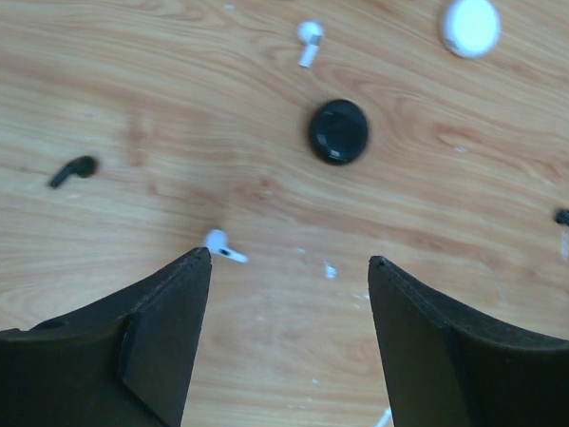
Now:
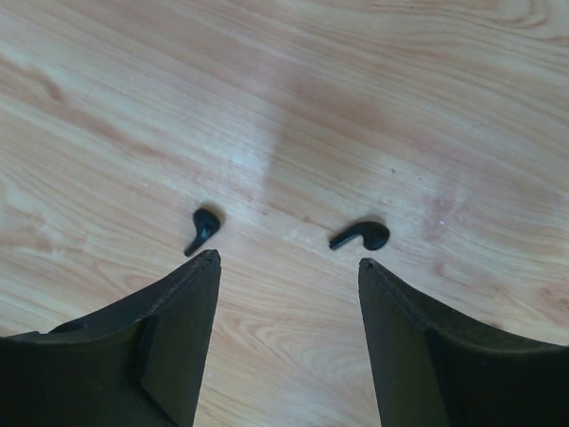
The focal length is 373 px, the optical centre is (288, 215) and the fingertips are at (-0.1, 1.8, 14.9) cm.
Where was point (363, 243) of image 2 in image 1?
[81, 179]
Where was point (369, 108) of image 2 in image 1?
[54, 70]
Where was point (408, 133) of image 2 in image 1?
[92, 85]
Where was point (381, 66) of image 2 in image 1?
[53, 38]
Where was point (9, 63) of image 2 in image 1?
out of view
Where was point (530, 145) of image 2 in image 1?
[183, 83]
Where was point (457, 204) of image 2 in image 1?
[148, 134]
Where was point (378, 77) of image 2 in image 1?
[53, 46]
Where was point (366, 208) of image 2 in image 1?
[75, 150]
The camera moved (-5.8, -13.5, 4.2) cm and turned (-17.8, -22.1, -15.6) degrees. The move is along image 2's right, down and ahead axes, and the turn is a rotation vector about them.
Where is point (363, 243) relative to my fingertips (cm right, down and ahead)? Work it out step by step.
In image 1: (81, 179)
Lens distortion: small
With the camera's turn undone = (81, 179) rotated by (17.8, 22.1, 15.6) degrees = (263, 31)
Parallax in y = 31 - 243 = -212 px
Pixels from centre = 31 - 215 = -184 px
Depth = (focal length · move down - pixels from centre · move ahead) / parallax = (373 · (-13.5) - (-184) · 4.2) / (-212) = (-5035.5 - (-772.8)) / (-212) = -4262.7 / (-212) = 20.1 cm
Right of the camera = (x - centre x) · depth / focal length = (363 - 288) · 20.1 / 373 = 4.0 cm
Down from the camera = (y - centre y) · depth / focal length = (243 - 215) · 20.1 / 373 = 1.5 cm
From the fingertips = (right, down, depth) - fingertips = (4.0, 1.5, 20.1) - (-0.1, 1.8, 14.9) = (4.1, -0.3, 5.2) cm
Between the fingers? no
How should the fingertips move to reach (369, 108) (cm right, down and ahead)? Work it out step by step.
In image 1: (54, 70)
Lens distortion: small
With the camera's turn undone = (54, 70) rotated by (17.8, 22.1, 15.6) degrees = (259, -98)
Parallax in y = -98 - 108 = -206 px
Pixels from centre = -98 - 215 = -313 px
Depth = (focal length · move down - pixels from centre · move ahead) / parallax = (373 · (-13.5) - (-313) · 4.2) / (-206) = (-5035.5 - (-1314.6)) / (-206) = -3720.9 / (-206) = 18.1 cm
Right of the camera = (x - centre x) · depth / focal length = (369 - 288) · 18.1 / 373 = 3.9 cm
Down from the camera = (y - centre y) · depth / focal length = (108 - 215) · 18.1 / 373 = -5.2 cm
From the fingertips = (right, down, depth) - fingertips = (3.9, -5.2, 18.1) - (-0.1, 1.8, 14.9) = (4.0, -7.0, 3.2) cm
Between the fingers? no
